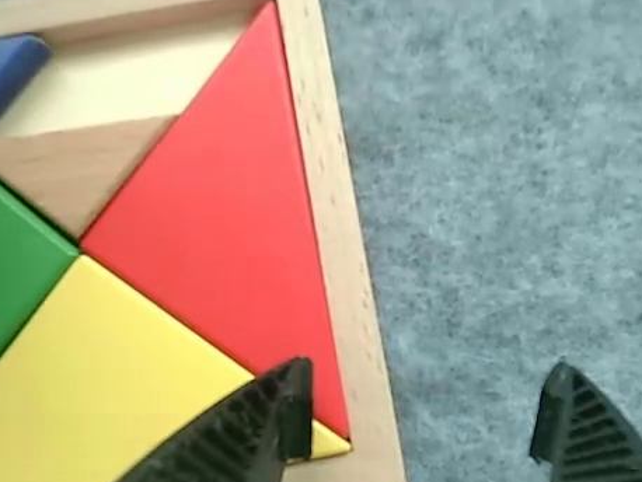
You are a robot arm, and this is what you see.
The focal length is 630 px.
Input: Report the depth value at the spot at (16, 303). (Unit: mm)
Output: 135 millimetres
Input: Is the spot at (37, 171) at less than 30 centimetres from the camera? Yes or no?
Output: yes
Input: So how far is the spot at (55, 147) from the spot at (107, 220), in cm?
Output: 2.0 centimetres
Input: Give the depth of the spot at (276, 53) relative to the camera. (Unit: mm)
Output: 143 millimetres
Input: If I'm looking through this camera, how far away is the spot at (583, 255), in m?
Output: 0.140 metres
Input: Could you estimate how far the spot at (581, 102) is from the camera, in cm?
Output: 14.7 centimetres
